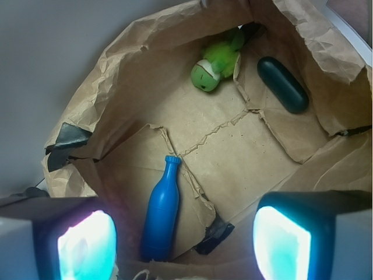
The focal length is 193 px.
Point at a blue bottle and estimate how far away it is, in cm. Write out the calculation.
Location: (162, 213)
Opposite edges: (148, 206), (178, 212)
Size in the image = sqrt((178 - 148)^2 + (212 - 206)^2) = 31 px
Physical size: about 3.3 cm
Depth = focal length * physical size / size in the image = 193 * 3.3 / 31 = 20.5 cm
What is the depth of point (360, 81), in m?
0.118
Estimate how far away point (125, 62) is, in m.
0.162
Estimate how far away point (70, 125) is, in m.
0.146
